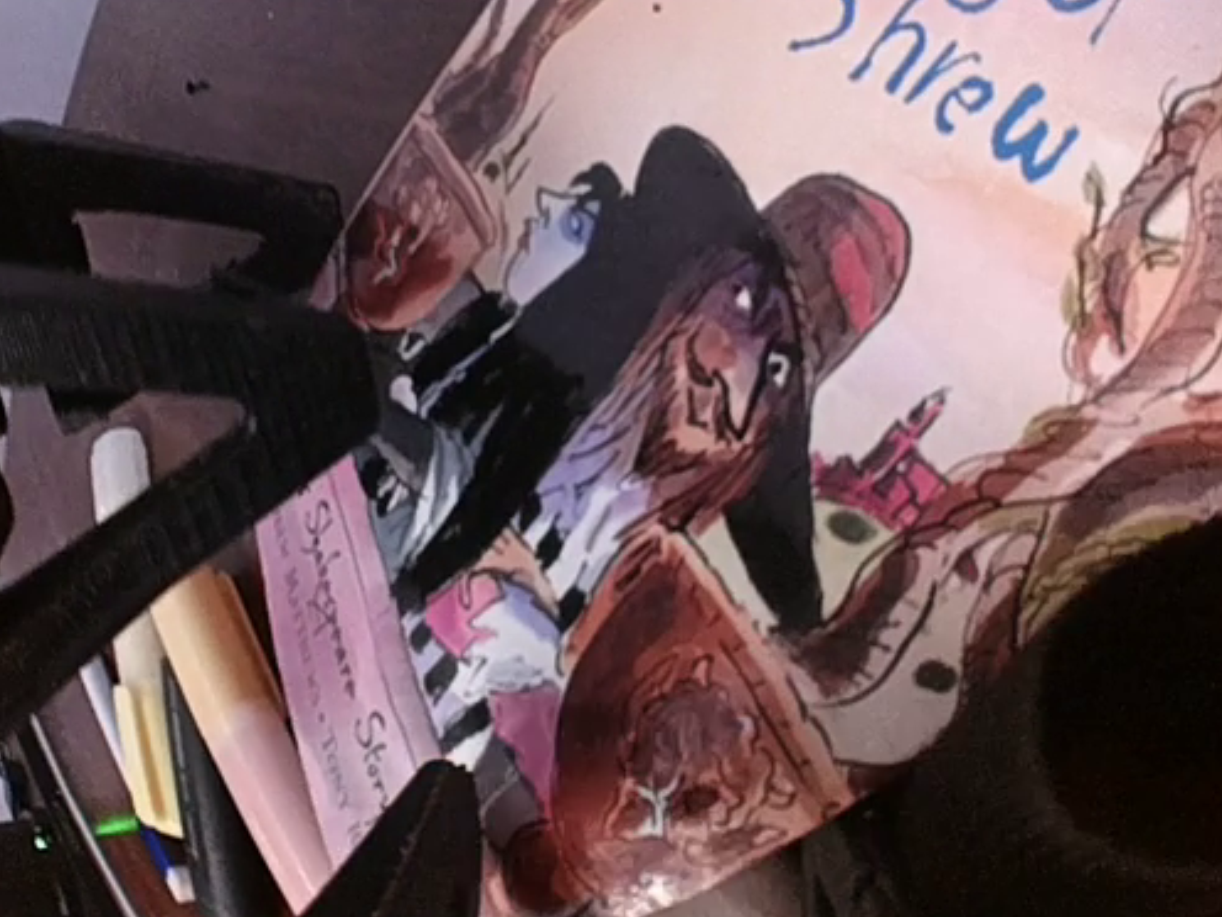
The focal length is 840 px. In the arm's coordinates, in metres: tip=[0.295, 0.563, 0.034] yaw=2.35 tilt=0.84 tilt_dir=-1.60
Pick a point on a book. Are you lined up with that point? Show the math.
Book: at (851, 257)
Where the gripper would land if it went straight down: (639, 800)
Error right in the image ≈ 0.029 m
Error up in the image ≈ 0.062 m
Image right, in the arm's axes = (cos(yaw), sin(yaw)) = (cos(2.35), sin(2.35)) = (-0.703, 0.711)
Image up, in the arm's axes = (-sin(yaw), cos(yaw)) = (-0.711, -0.703)
Move = error right × image right + error up × image up = 0.029 × (-0.703, 0.711) + 0.062 × (-0.711, -0.703) = (-0.064, -0.023) m
Target = tip + move = (0.295, 0.563) + (-0.064, -0.023) = (0.231, 0.540) m
Length of the move = √((-0.064)² + (-0.023)²) = 0.068 m
Lined up (within 0.02 m)? 0.068 ≥ 0.02, so no
